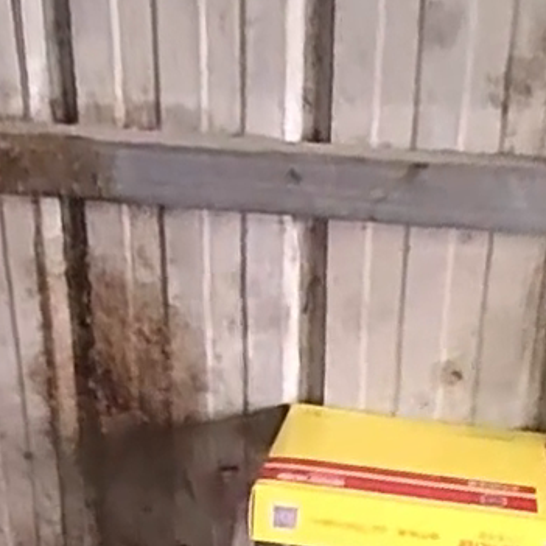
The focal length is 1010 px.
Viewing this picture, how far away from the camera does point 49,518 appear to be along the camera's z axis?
1.076m

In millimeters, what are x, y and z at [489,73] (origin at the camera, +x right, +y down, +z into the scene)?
(178, -163, 840)

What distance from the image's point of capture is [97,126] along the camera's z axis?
90.5 cm

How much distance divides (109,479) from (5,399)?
131 mm

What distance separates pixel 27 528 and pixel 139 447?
0.567 ft

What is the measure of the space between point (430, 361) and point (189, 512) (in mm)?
307

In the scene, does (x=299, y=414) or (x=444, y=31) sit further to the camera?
(x=299, y=414)

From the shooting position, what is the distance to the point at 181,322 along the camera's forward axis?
38.53 inches

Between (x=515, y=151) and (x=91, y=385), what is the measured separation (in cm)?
47.0

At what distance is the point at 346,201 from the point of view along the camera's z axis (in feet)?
2.815

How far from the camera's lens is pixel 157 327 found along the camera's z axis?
98.4 centimetres

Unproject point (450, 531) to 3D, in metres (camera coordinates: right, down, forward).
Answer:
(0.143, 0.209, 0.793)

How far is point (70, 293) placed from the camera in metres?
0.983

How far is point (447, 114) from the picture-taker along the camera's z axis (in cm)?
84.2

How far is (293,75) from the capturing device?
0.872 m

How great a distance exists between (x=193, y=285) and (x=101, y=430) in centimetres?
19.0

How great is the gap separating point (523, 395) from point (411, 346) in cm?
11.7

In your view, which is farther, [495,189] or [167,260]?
[167,260]

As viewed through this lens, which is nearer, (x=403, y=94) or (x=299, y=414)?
(x=403, y=94)

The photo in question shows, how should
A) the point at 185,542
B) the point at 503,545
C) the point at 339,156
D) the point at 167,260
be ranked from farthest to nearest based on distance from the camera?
the point at 185,542 > the point at 167,260 > the point at 339,156 > the point at 503,545

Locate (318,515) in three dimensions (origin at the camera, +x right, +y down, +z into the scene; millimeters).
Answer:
(36, 198, 810)

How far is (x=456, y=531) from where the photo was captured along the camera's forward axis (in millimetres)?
792

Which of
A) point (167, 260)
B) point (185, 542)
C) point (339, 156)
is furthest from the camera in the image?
point (185, 542)
